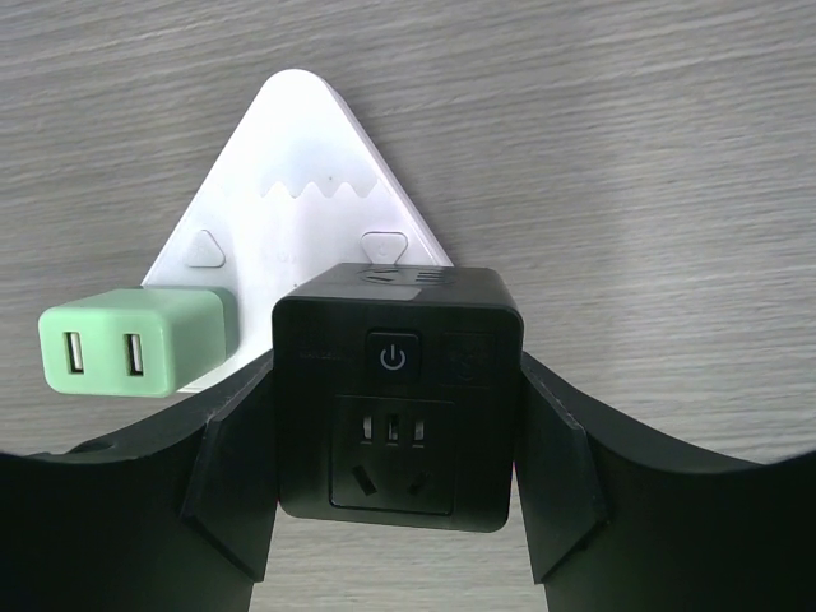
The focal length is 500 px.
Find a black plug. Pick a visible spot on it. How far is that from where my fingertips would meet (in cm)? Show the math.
Where the fingertips would meet: pixel (400, 365), depth ≈ 14.9 cm
Black plug: pixel (398, 389), depth ≈ 11.6 cm
Forward = object depth − fingertip depth = 11.6 − 14.9 = -3.3 cm
Right of the fingertips ≈ 0.0 cm
Down from the fingertips ≈ 0.1 cm
Distance = √(forward² + right² + down²) = √((-3.3)² + 0.0² + 0.1²) = 3.3 cm
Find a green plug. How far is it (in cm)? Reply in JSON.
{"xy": [134, 343], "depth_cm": 15.1}
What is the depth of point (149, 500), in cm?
6.6
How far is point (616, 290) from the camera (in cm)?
20.4
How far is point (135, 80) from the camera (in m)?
0.227
